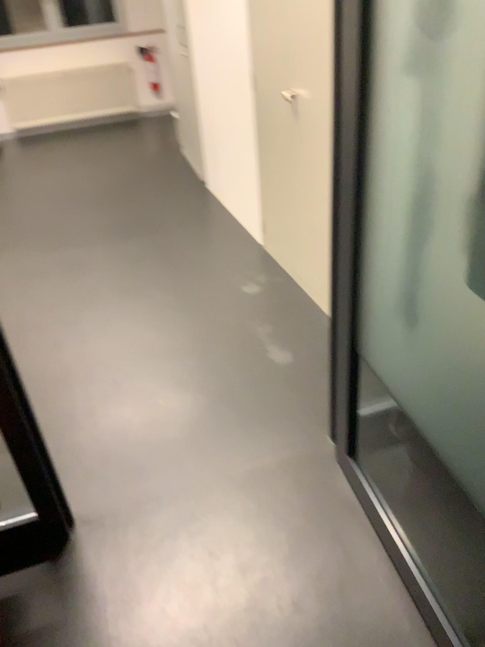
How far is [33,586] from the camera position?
1.56 m

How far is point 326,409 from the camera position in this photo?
209 cm

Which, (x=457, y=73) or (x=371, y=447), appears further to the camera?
(x=371, y=447)

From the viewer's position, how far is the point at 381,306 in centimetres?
135

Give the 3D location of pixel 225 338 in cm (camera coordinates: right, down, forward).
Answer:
(-8, 11, 258)

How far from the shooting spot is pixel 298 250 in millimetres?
2924

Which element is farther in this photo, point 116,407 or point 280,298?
point 280,298

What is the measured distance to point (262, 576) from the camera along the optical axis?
152 cm

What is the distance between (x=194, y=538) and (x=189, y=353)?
987 mm

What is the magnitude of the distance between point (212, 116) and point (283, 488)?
10.3ft

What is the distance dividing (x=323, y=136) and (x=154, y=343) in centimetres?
121

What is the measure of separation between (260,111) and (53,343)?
1.71 metres

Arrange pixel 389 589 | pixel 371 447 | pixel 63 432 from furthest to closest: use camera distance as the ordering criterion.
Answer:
pixel 63 432, pixel 371 447, pixel 389 589

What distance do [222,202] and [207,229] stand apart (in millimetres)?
541

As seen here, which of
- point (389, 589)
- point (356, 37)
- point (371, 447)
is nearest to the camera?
point (389, 589)

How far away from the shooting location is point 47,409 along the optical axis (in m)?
2.25

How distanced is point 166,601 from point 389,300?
1.01 m

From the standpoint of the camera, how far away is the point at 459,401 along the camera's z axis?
1.04 metres

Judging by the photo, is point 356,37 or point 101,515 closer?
point 356,37

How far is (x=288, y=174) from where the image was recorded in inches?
111

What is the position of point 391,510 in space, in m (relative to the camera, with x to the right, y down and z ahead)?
(0.45, 0.58, 1.63)

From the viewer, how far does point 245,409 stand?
2.13m

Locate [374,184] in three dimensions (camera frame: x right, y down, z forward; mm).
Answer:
(300, -298, 1223)
